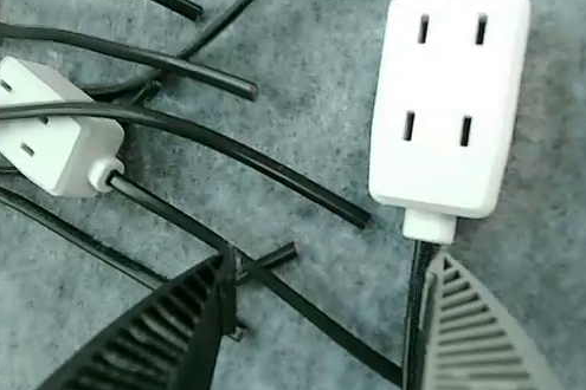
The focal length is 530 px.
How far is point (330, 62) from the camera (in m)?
0.15
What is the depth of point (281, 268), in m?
0.15
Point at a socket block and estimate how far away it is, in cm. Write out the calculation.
Location: (450, 102)
Edge pixels: (374, 102), (514, 122)
Apparent size = sqrt((514 - 374)^2 + (122 - 102)^2) = 141 px
True size: about 3.0 cm
Depth = focal length * true size / apparent size = 530 * 3.0 / 141 = 11.3 cm
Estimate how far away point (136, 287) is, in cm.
17.8
